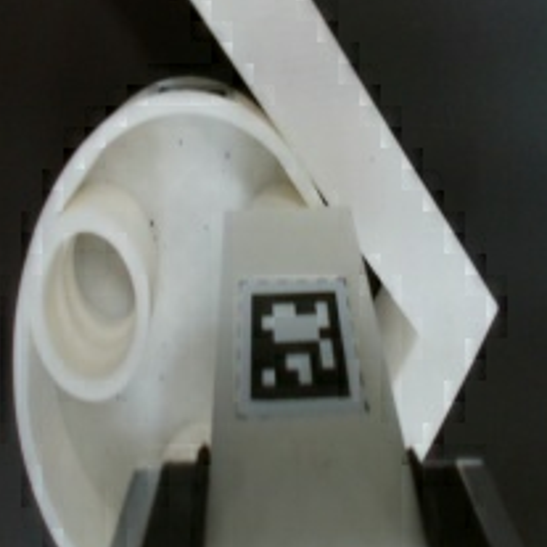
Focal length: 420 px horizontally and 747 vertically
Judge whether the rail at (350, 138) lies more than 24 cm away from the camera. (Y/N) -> N
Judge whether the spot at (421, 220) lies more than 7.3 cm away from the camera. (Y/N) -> Y
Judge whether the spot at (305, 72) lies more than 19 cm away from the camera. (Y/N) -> N
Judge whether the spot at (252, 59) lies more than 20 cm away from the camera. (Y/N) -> N
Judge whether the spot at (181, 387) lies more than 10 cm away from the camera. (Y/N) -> Y
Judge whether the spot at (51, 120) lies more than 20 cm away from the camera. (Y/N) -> N
